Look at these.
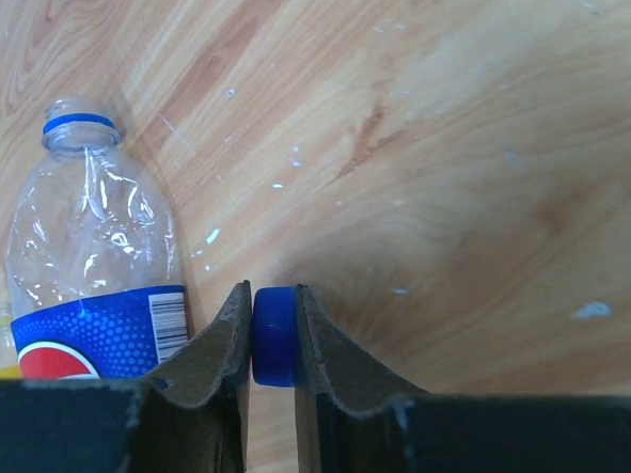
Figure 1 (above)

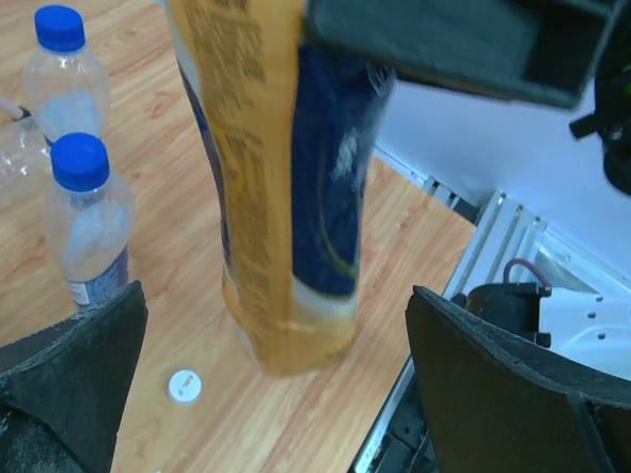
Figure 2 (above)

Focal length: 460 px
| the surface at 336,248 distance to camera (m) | 0.15 |
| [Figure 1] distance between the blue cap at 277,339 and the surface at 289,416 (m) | 0.05 |
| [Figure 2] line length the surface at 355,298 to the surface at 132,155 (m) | 0.44 |
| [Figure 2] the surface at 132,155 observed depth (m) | 0.53 |
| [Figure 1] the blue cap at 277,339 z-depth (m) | 0.13 |
